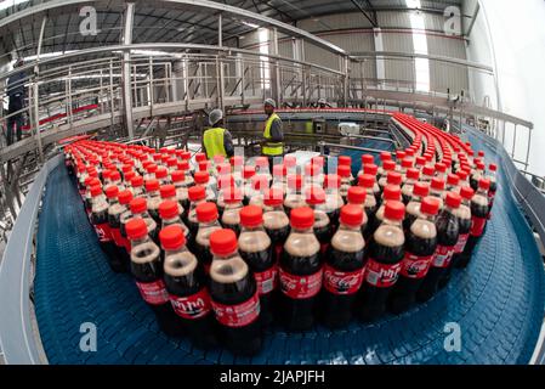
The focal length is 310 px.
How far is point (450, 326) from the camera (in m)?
0.509
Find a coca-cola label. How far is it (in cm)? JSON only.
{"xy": [238, 313], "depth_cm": 43.5}
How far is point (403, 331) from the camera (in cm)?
50.3
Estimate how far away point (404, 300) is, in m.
0.519
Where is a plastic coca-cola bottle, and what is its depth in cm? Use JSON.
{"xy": [187, 288], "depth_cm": 44.6}
